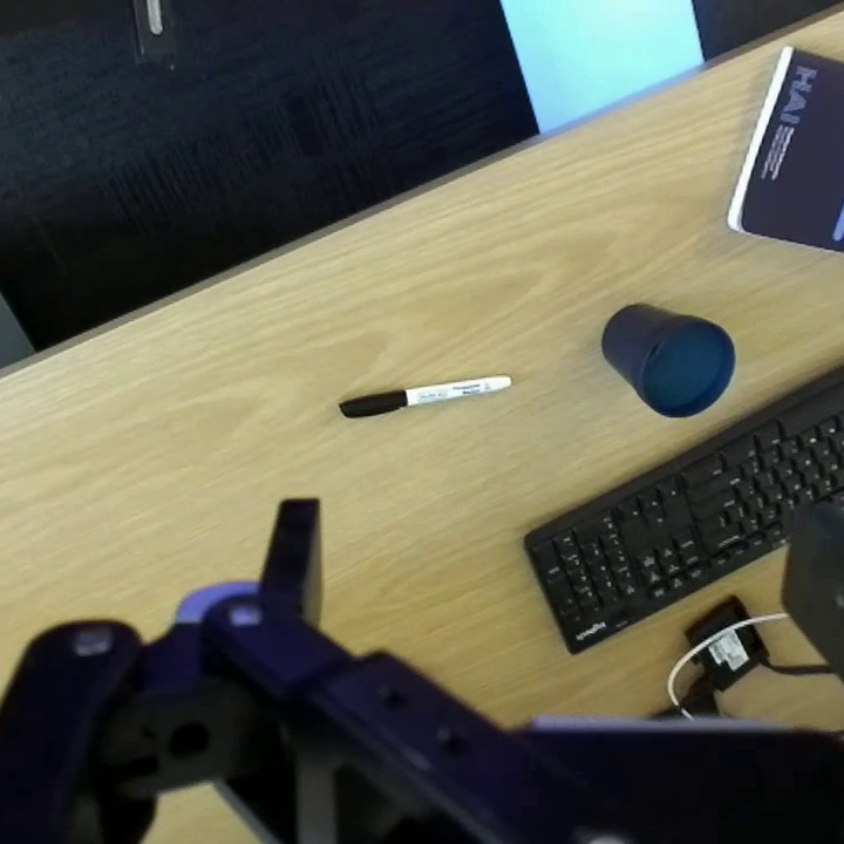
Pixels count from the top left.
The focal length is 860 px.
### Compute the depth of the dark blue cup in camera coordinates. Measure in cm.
63.8

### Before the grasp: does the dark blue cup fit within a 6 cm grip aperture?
No.

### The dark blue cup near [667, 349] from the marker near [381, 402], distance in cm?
22.0

